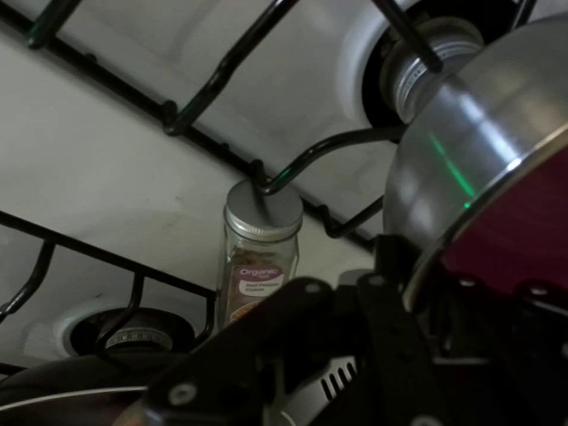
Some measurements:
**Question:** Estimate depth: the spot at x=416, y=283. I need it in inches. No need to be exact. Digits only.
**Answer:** 5

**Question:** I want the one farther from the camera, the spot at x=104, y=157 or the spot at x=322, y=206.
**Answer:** spot at x=322, y=206

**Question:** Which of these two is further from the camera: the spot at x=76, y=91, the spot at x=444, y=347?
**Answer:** spot at x=76, y=91

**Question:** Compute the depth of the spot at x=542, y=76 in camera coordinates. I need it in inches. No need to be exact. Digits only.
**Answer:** 4

